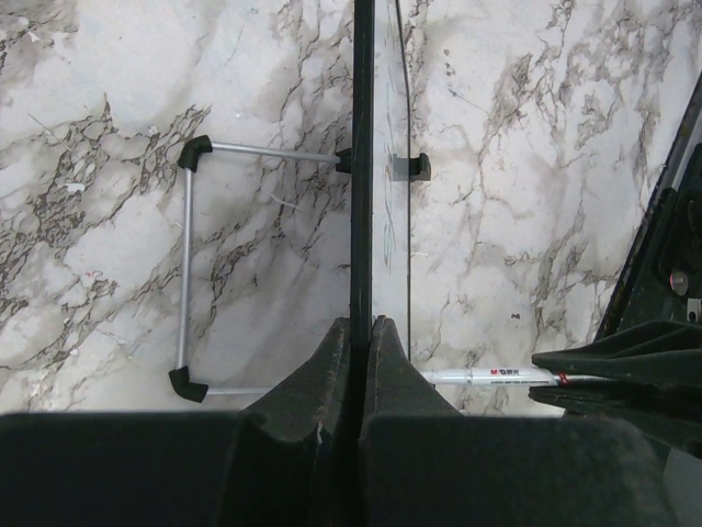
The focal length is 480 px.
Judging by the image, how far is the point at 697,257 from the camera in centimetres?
49.4

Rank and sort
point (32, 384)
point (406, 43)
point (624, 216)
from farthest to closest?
point (624, 216), point (406, 43), point (32, 384)

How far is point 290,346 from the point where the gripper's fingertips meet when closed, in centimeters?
17.3

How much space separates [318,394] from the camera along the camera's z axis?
85 mm

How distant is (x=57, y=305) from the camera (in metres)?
0.266

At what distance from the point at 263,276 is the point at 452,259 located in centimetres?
15.1

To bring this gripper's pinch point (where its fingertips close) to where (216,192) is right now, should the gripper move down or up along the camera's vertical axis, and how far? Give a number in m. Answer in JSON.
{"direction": "up", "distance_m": 0.065}

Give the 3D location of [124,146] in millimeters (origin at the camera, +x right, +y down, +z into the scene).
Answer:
(-132, -68, 288)

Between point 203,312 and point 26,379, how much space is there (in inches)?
3.64

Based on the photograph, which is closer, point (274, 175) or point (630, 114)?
point (274, 175)

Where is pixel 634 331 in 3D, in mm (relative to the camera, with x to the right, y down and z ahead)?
(161, 38, 256)

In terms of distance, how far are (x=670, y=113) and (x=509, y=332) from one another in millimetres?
358

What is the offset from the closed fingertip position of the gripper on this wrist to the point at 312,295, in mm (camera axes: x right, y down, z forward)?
(-30, 1, 174)

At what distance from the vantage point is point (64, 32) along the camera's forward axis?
0.282 metres

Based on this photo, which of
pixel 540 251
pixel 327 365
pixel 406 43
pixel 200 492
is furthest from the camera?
pixel 540 251

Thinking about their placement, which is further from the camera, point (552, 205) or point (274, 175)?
point (552, 205)

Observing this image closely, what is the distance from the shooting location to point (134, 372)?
0.276 metres

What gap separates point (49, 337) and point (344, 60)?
0.261 meters

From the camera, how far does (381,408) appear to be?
0.078 meters

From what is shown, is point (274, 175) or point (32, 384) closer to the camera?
point (32, 384)

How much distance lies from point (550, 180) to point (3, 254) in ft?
1.342

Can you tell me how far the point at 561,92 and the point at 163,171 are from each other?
36.8 cm

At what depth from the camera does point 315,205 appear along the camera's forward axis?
1.086ft

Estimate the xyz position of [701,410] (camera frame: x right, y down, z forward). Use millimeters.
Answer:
(155, 65, 195)

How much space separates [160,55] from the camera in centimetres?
30.1

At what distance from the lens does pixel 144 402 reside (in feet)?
0.906

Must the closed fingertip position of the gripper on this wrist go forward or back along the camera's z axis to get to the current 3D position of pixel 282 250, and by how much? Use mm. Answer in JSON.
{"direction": "forward", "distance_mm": 169}
